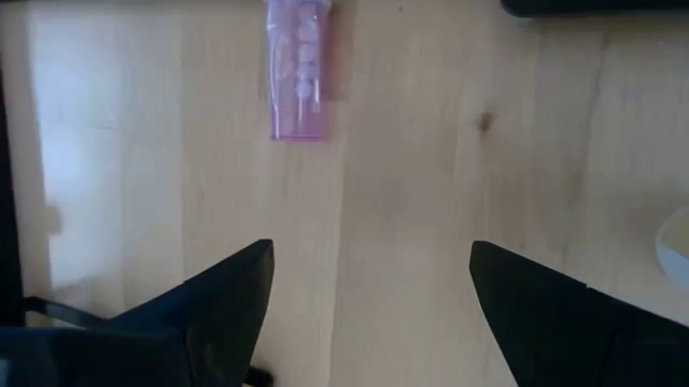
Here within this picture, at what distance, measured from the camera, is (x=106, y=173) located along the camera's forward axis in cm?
22.0

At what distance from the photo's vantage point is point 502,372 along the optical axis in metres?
0.150

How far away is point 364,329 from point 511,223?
8.5cm

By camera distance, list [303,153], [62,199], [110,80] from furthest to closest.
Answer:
[62,199] → [110,80] → [303,153]

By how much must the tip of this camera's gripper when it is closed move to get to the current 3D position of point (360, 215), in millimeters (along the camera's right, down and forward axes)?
(-3, -7, 55)

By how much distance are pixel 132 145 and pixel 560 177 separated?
0.738 feet

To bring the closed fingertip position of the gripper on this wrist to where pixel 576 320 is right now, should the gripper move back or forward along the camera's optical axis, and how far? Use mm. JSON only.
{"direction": "back", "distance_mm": 44}

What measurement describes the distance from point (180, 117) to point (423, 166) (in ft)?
0.448

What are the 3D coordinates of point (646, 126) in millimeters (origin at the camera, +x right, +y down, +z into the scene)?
(107, -23, 122)

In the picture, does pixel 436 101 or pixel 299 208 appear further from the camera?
pixel 299 208

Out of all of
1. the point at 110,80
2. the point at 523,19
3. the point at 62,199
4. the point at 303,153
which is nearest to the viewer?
the point at 523,19

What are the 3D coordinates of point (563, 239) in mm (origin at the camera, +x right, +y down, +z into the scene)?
(86, 19, 136)

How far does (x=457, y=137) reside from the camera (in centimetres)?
14.5

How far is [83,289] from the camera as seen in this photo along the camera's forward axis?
0.241 m

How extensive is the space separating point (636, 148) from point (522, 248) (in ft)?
0.175

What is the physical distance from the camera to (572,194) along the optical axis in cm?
13.3

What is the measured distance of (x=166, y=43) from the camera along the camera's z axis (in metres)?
0.191

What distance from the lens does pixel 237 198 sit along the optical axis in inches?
7.39

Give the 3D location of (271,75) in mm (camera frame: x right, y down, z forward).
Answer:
(-34, -54, 162)

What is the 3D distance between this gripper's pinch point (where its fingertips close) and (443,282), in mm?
60

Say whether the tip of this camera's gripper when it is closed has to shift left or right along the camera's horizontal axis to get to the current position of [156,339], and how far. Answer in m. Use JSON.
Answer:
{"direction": "left", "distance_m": 0.037}

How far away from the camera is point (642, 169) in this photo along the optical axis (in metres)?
0.124

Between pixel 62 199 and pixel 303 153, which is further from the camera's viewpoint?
pixel 62 199

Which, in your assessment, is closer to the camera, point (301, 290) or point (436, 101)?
point (436, 101)

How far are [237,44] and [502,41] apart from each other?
0.405 feet

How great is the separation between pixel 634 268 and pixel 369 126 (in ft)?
0.381

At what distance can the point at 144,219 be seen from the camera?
21.3 cm
